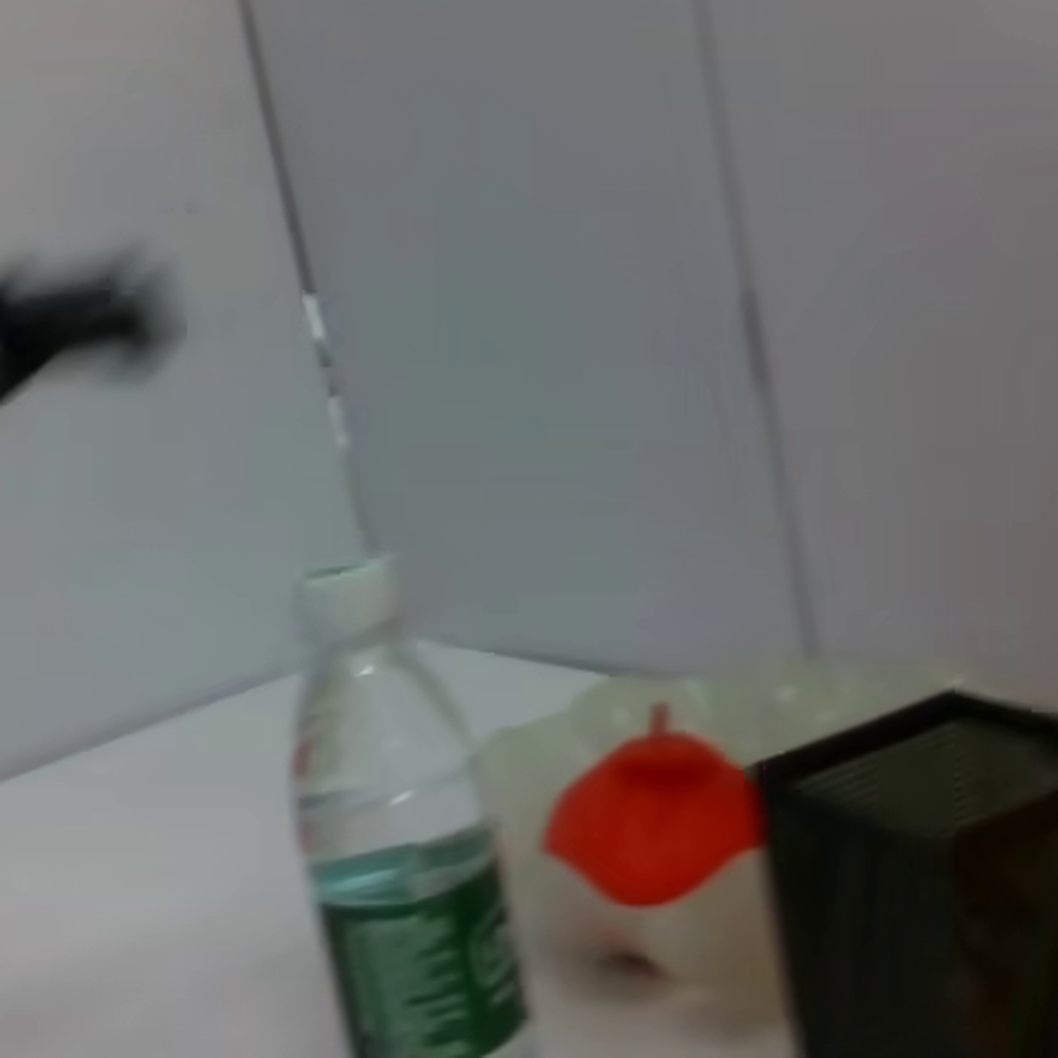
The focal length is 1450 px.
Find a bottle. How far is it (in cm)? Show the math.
Position in the image: (397, 836)
Edges: (304, 844), (481, 801)
Size in pixels = √((481 − 304)² + (844 − 801)²) = 182 px
Real size ≈ 5.5 cm
Distance from the camera = focal length × real size / size in pixels = 1450 × 5.5 / 182 = 43.8 cm
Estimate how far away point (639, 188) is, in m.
0.739
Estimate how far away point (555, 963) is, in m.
0.539
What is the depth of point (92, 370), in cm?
95.9
